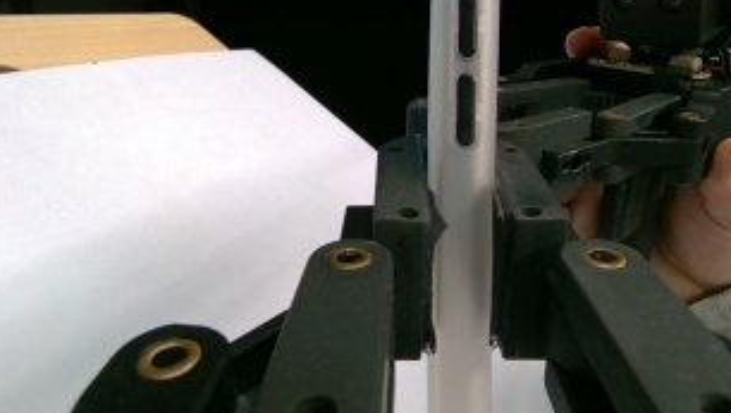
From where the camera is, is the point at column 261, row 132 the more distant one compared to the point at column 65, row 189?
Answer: Yes.
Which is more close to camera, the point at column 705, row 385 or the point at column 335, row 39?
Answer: The point at column 705, row 385.
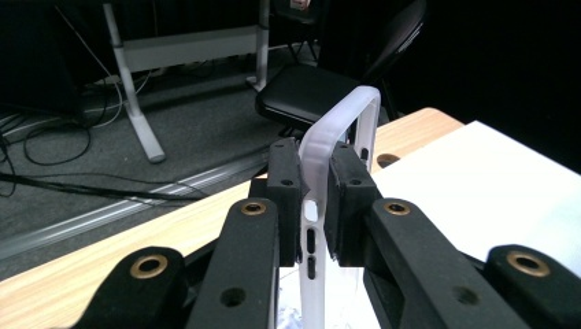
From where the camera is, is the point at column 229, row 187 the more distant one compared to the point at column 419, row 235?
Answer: Yes.
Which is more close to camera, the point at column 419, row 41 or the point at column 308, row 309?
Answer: The point at column 308, row 309.
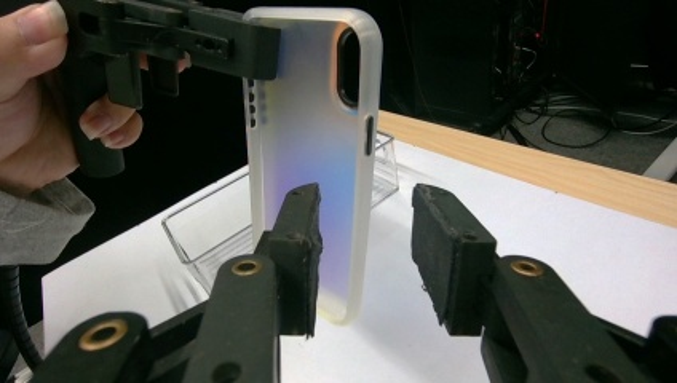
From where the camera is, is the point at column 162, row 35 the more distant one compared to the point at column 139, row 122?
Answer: No.
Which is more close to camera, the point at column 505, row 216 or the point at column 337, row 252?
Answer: The point at column 337, row 252.
